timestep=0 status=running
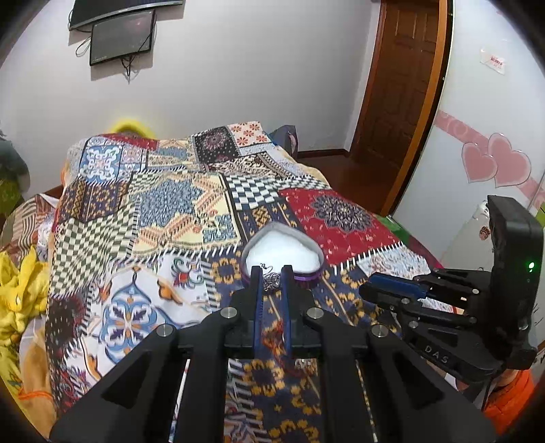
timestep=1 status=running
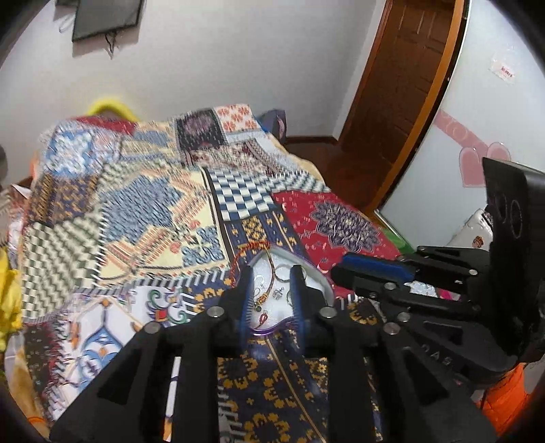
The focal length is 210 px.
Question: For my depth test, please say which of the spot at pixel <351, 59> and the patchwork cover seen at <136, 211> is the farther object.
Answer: spot at pixel <351, 59>

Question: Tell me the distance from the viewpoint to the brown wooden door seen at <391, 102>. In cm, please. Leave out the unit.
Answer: 139.3

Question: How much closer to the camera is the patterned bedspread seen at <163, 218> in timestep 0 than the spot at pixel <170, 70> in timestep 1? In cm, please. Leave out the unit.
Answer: 58.4

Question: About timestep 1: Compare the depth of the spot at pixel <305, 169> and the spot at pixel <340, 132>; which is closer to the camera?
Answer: spot at pixel <305, 169>

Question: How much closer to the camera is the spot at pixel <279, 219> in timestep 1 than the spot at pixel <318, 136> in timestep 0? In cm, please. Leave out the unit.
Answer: 159.7

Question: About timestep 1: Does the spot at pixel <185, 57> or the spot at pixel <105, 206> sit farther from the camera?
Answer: spot at pixel <185, 57>

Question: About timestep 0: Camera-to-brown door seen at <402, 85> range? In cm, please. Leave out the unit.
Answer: 128.4

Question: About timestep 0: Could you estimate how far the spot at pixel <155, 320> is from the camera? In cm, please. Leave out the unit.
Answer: 17.4

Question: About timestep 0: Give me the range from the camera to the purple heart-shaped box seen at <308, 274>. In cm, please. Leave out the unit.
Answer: 22.4

